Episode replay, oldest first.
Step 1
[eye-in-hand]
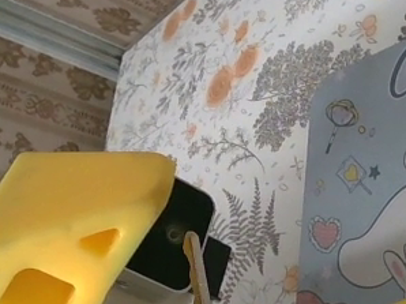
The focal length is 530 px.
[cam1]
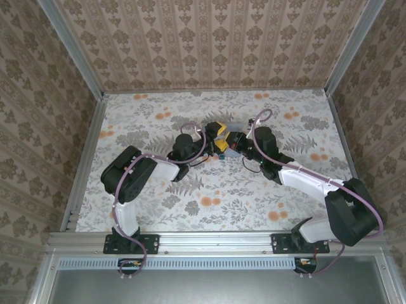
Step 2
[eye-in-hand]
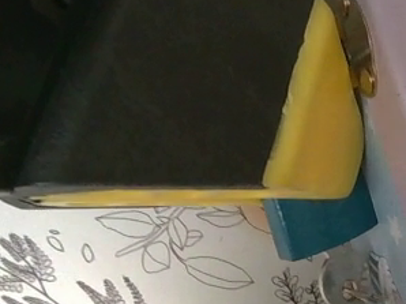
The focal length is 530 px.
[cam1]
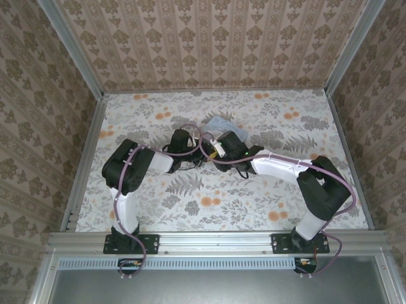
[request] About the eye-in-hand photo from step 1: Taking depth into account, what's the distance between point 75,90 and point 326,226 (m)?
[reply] 0.661
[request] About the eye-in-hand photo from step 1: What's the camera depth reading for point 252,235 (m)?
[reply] 0.395
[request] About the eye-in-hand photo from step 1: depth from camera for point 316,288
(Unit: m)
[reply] 0.222
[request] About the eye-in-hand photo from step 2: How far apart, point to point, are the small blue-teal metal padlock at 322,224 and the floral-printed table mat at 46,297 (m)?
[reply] 0.088
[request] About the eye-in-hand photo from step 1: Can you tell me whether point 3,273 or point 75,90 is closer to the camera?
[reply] point 3,273
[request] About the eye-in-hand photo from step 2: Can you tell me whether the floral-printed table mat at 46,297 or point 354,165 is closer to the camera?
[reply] point 354,165
